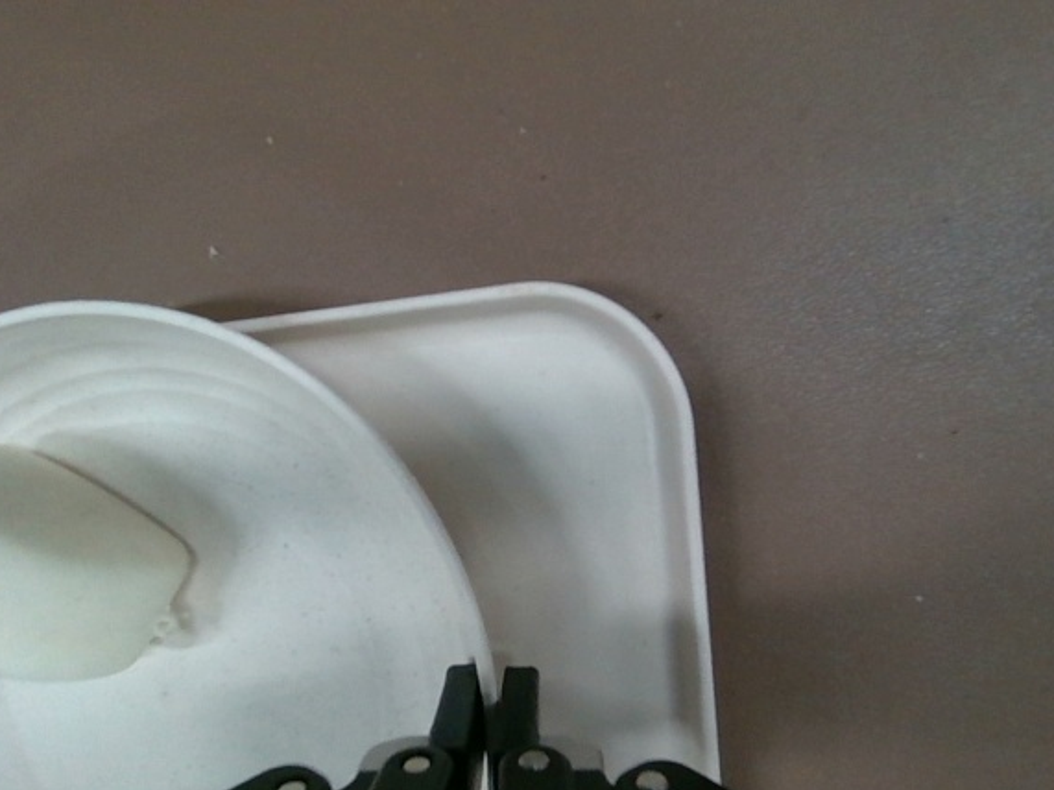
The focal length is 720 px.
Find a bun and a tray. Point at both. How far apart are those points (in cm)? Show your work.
Bun: pixel (47, 563), depth ≈ 14.7 cm
Tray: pixel (589, 462), depth ≈ 15.9 cm
Gap across the image ≈ 11.5 cm
Depth gap = 15.9 − 14.7 = 1.2 cm
Total distance = √(gap across the image² + depth gap²) = √(11.5² + 1.2²) = 11.6 cm
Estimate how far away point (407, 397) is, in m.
0.17
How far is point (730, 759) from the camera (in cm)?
16.6
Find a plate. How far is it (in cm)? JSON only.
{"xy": [312, 556], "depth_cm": 16.7}
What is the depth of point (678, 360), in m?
0.16
